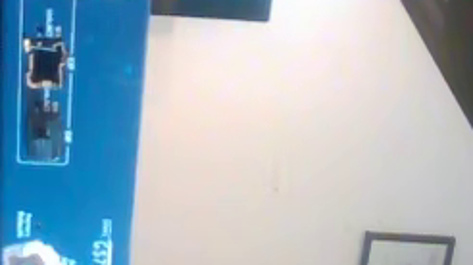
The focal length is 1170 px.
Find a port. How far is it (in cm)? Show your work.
Pixel: (47, 52)
Opposite edges: (46, 39), (46, 87)
Apparent size = 87 − 39 = 48 px
True size ≈ 1.5 cm
Depth = focal length × true size / apparent size = 1170 × 1.5 / 48 = 36.6 cm
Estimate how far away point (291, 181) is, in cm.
319.1
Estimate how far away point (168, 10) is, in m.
2.92
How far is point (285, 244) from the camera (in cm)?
330.2
